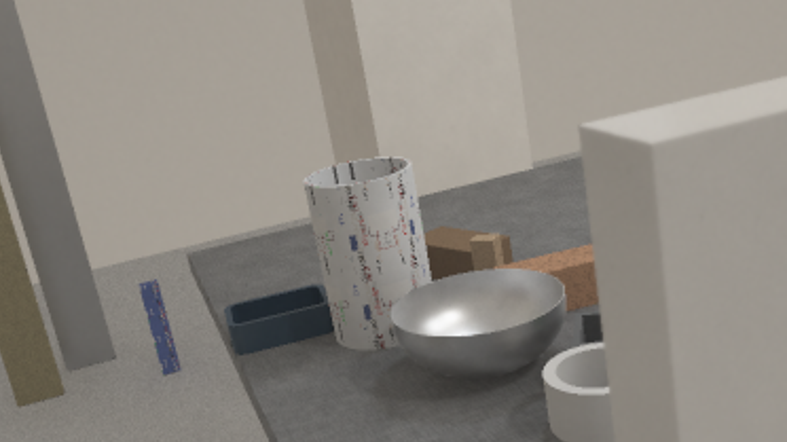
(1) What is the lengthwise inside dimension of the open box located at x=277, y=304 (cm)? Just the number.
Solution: 10.3
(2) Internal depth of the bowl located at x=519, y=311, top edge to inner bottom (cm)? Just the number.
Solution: 6.6
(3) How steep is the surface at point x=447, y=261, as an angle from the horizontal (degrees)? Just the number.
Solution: 89
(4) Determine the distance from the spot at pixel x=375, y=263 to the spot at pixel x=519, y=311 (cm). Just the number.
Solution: 15.7
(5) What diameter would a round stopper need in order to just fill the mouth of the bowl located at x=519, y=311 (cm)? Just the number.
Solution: 16.8
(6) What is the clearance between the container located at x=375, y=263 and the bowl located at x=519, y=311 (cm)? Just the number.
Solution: 3.0
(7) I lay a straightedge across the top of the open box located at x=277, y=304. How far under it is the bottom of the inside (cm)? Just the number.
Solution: 2.8
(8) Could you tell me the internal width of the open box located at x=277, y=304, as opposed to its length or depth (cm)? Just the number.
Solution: 6.7
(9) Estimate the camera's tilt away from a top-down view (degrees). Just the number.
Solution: 75
